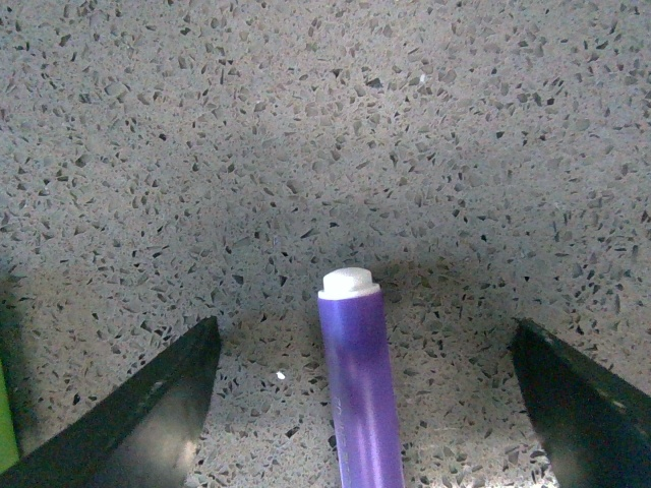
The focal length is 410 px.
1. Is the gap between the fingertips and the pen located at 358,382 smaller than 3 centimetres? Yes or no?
Yes.
